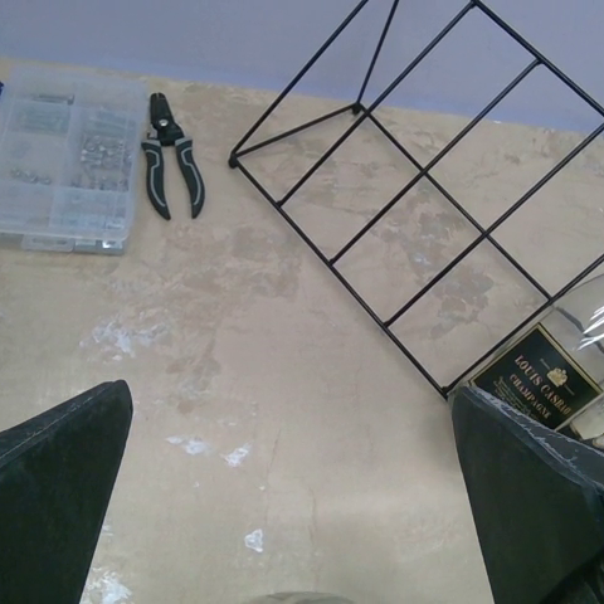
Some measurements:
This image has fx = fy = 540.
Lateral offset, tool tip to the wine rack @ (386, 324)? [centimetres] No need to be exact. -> 8 cm right to line up with the wine rack @ (386, 324).
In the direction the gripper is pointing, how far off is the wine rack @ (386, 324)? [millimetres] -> 271 mm forward.
